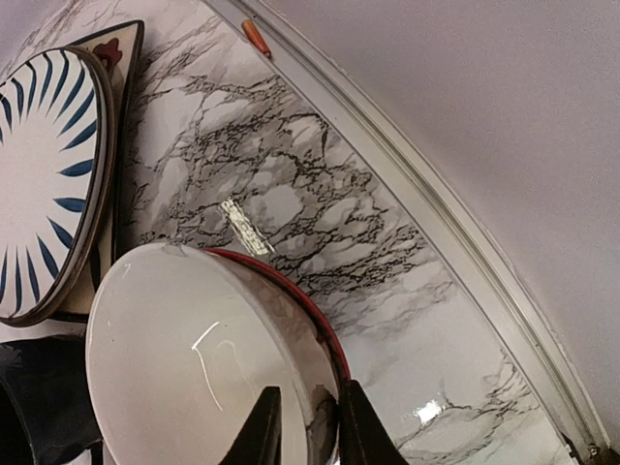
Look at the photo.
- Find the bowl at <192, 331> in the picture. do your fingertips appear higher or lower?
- Lower
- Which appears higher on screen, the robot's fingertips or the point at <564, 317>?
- The point at <564, 317>
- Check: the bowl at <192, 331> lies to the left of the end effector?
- Yes
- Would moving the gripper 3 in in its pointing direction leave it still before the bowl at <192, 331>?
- No
